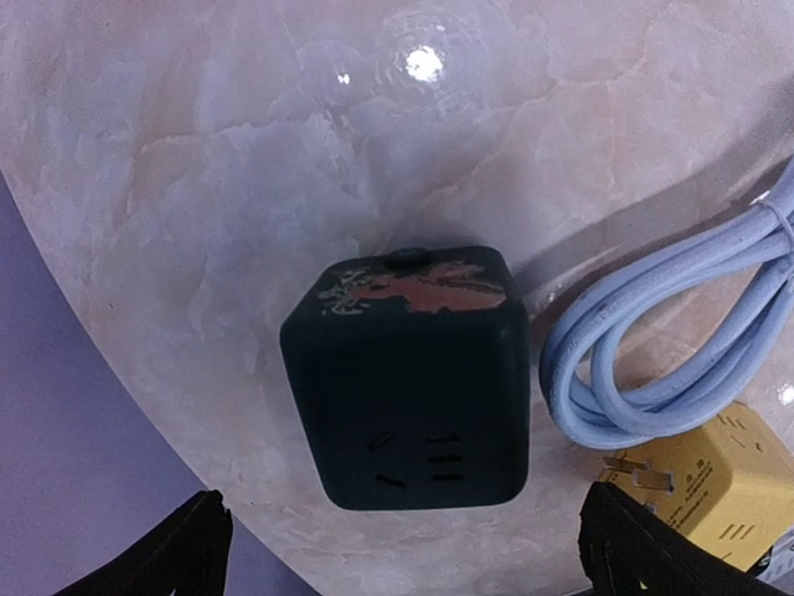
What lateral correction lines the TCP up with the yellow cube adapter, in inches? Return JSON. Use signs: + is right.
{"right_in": 3.8}
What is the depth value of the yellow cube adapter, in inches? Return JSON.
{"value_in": 4.0}
